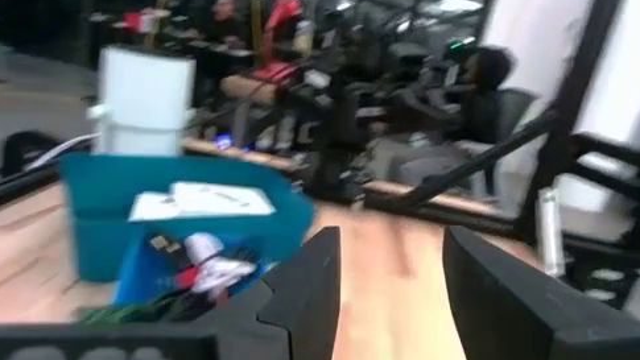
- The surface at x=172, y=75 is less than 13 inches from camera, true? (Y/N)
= N
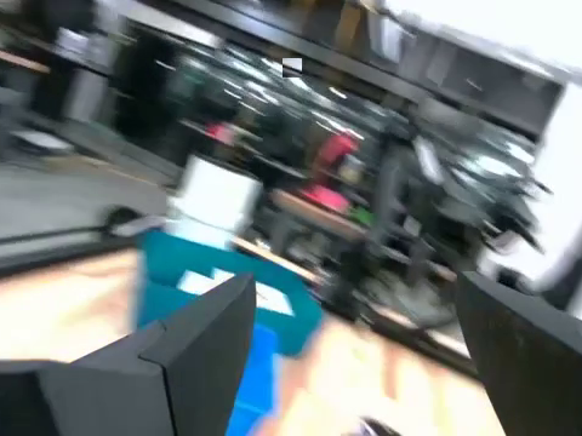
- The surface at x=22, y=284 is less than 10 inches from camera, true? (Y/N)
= N
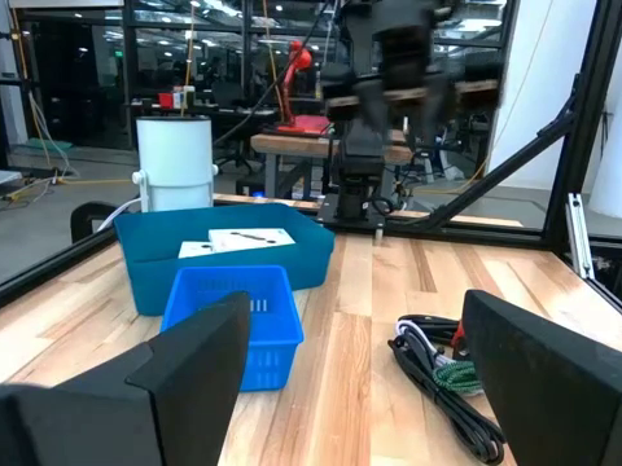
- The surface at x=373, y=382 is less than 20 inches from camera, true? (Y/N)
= Y
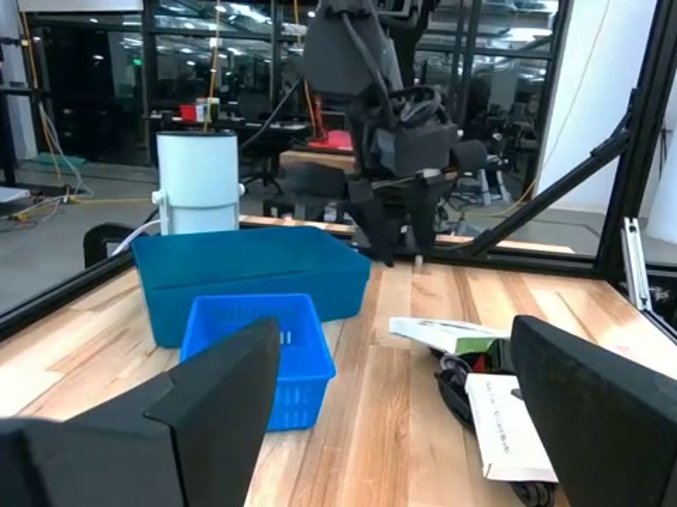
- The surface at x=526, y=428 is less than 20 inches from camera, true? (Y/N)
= Y
